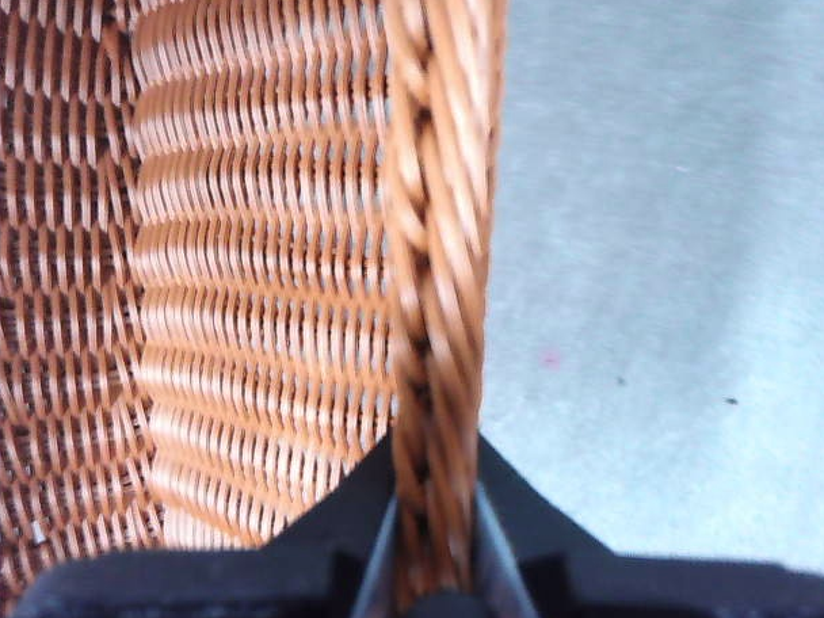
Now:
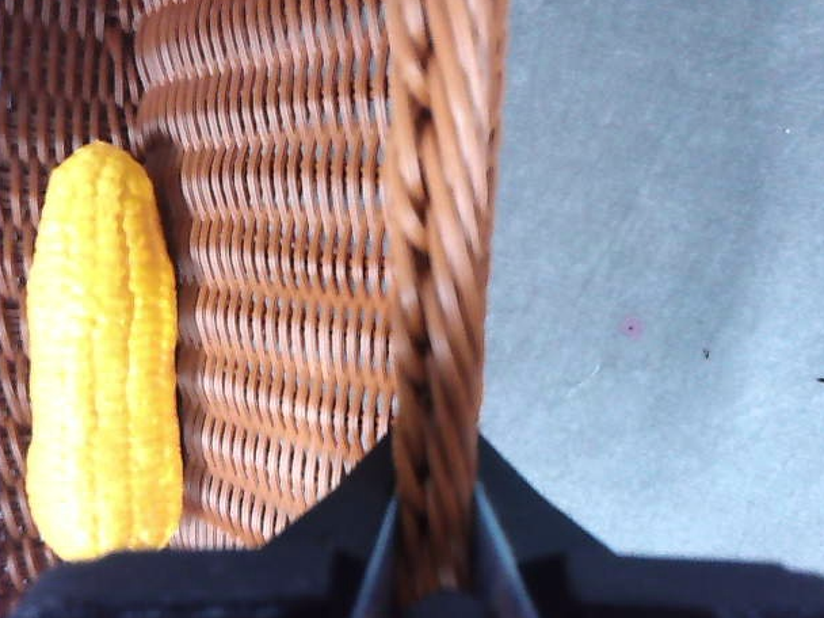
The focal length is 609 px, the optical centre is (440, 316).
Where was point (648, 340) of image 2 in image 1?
[567, 371]
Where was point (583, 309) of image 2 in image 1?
[505, 344]
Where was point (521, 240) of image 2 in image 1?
hidden
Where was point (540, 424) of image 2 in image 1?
hidden
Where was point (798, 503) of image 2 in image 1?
[721, 524]
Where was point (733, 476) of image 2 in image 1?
[657, 499]
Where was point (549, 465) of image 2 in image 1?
hidden
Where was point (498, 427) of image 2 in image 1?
hidden
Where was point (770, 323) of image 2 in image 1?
[679, 349]
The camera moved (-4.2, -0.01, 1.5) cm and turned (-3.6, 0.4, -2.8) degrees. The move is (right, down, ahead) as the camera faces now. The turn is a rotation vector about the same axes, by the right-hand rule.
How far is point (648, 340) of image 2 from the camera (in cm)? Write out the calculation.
Match in image 1: (567, 371)
Lens distortion: small
Corrected for the turn = (567, 371) rotated by (3.6, -0.4, 2.8) degrees = (560, 339)
Disparity in x = 560 − 648 = -88 px
Pixels from centre = 560 − 440 = 120 px
Depth = (focal length × move right − pixels from centre × move ahead) / disparity = (609 × (-4.2) − 120 × 1.5) / (-88) = (-2557.8 − 180) / (-88) = -2737.8 / (-88) = 31.1 cm
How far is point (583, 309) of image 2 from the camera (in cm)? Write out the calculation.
Match in image 1: (505, 344)
Lens distortion: small
Corrected for the turn = (505, 344) rotated by (3.6, -0.4, 2.8) degrees = (500, 309)
Disparity in x = 500 − 583 = -83 px
Pixels from centre = 500 − 440 = 60 px
Depth = (focal length × move right − pixels from centre × move ahead) / disparity = (609 × (-4.2) − 60 × 1.5) / (-83) = (-2557.8 − 90) / (-83) = -2647.8 / (-83) = 31.9 cm
